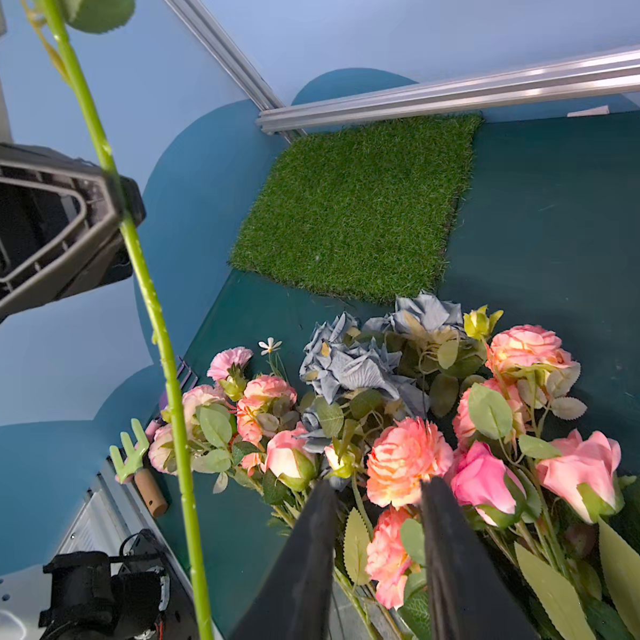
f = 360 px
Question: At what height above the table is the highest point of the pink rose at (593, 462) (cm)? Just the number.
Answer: 5.4

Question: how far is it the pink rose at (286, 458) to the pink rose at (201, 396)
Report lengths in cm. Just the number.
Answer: 20.6

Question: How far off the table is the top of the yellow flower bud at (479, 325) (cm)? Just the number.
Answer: 5.6

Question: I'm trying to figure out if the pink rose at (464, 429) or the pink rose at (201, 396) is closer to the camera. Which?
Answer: pink rose at (464, 429)

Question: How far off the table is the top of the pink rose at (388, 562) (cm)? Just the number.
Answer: 9.7

